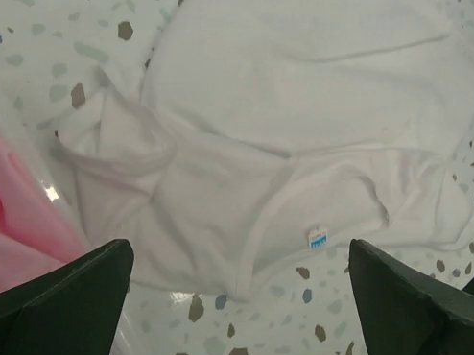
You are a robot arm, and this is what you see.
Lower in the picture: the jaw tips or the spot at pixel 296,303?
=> The spot at pixel 296,303
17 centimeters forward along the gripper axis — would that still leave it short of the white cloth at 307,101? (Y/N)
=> Y
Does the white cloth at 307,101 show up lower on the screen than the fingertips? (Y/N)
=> N
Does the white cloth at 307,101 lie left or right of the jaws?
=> Right
